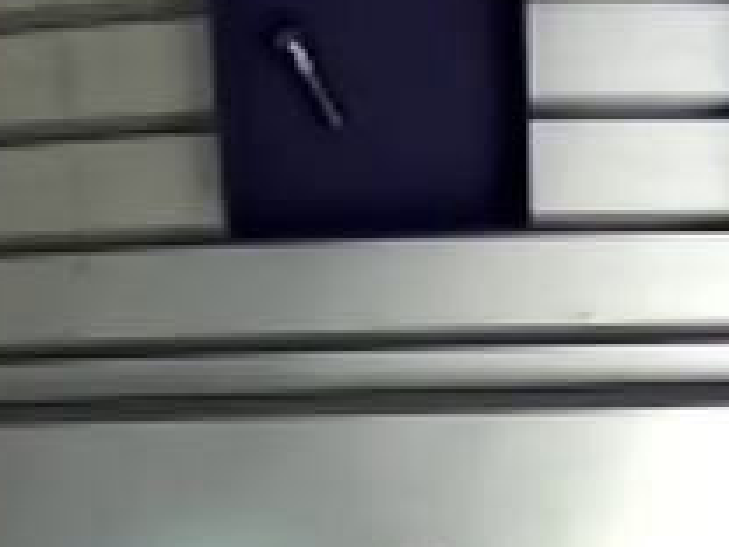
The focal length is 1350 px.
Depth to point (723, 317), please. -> about 57.6 centimetres
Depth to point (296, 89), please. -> about 56.0 centimetres
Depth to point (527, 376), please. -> about 59.2 centimetres
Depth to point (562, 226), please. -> about 58.0 centimetres
